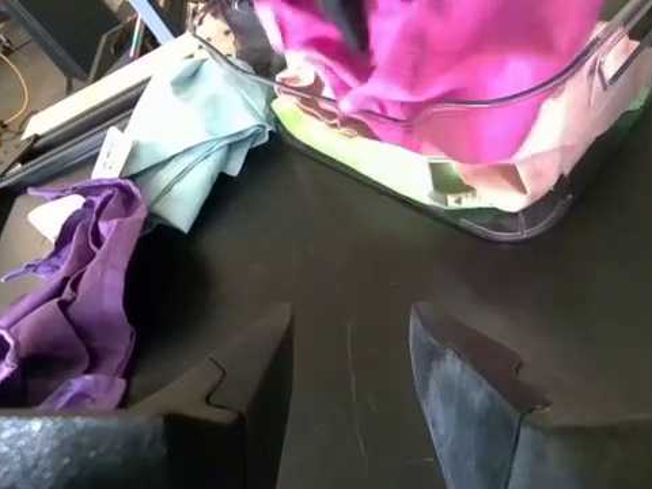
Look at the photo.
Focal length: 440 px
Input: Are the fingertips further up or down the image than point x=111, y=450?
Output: Up
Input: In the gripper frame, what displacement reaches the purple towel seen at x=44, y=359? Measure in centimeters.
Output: Left by 17.0 cm, then down by 9.2 cm, then forward by 12.1 cm
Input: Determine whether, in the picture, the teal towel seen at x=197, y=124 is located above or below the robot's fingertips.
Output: Above
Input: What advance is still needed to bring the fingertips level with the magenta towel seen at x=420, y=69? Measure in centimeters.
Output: ~11.0 cm
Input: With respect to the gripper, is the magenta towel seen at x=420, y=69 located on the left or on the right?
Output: Right
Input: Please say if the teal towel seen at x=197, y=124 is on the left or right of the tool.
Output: Left
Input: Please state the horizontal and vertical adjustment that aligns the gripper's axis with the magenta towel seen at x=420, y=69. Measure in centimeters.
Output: Right by 3.4 cm, then up by 6.3 cm
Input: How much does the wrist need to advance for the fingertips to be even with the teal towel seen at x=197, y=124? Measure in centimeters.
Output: ~24.7 cm
